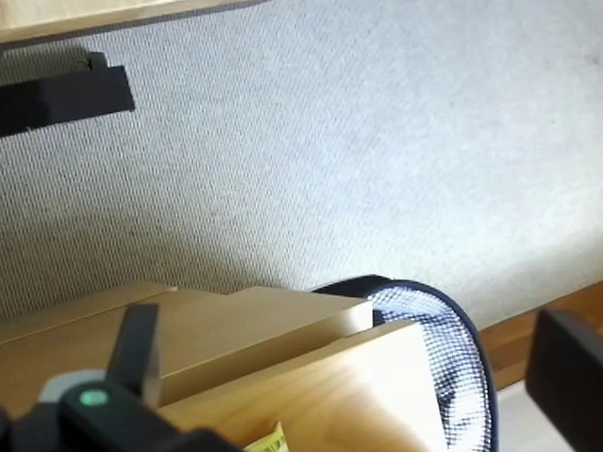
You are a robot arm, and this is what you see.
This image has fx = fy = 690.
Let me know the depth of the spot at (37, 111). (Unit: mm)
997 mm
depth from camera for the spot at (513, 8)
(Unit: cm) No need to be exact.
159 cm
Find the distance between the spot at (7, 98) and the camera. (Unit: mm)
976 mm
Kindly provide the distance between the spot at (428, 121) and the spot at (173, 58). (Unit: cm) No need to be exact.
56 cm
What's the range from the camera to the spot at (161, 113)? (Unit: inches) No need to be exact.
46 in
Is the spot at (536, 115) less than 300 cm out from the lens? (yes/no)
yes
